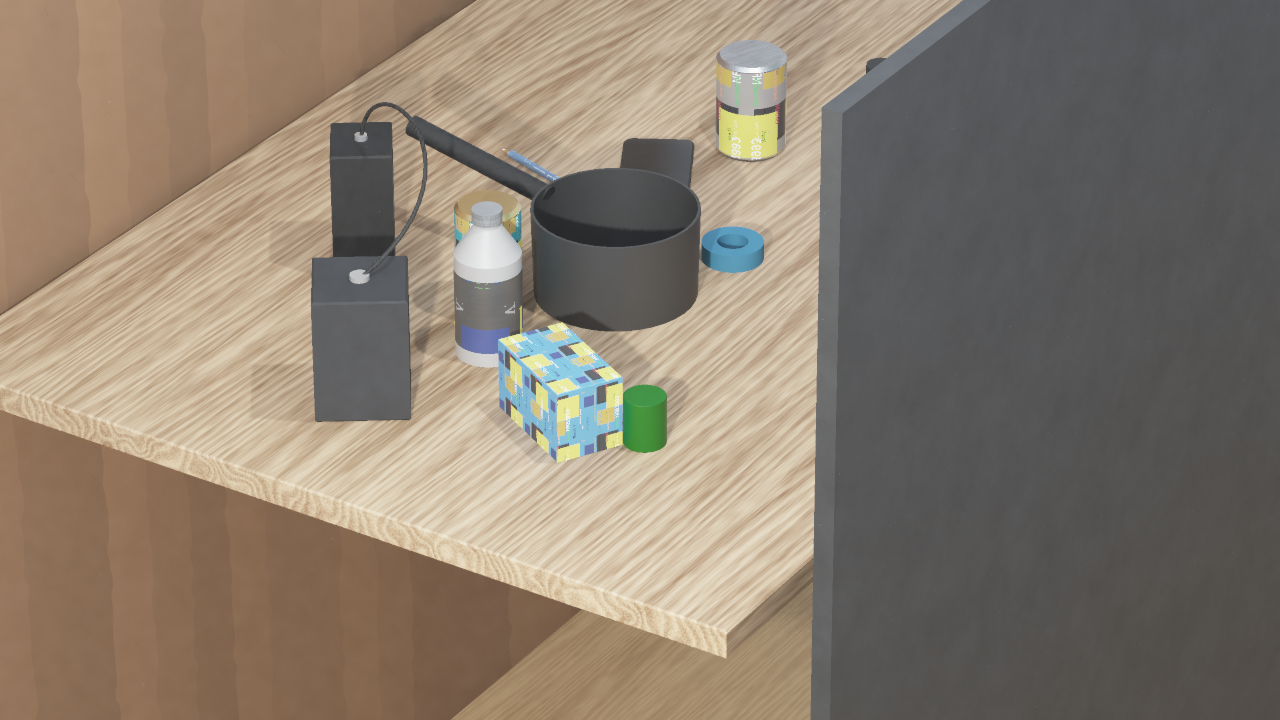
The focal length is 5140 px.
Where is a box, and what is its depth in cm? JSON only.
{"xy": [560, 392], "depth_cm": 482.6}
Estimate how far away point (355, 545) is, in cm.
585.0
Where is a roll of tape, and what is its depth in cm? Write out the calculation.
Location: (732, 249)
Opposite edges: (701, 249), (763, 249)
Size in pixels = 763 - 701 = 62 px
Real size: about 6.3 cm
Depth = focal length * real size / size in pixels = 5140 * 6.3 / 62 = 522.3 cm
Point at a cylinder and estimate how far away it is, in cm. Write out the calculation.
Location: (644, 418)
Opposite edges: (645, 385), (645, 452)
Size in pixels = 452 - 385 = 67 px
Real size: about 6.4 cm
Depth = focal length * real size / size in pixels = 5140 * 6.4 / 67 = 491.0 cm
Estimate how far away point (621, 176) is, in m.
5.18
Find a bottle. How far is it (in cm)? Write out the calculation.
Location: (486, 287)
Opposite edges: (486, 201), (490, 366)
Size in pixels = sqrt((490 - 486)^2 + (366 - 201)^2) = 165 px
Real size: about 16.6 cm
Depth = focal length * real size / size in pixels = 5140 * 16.6 / 165 = 517.1 cm
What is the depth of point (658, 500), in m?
4.80
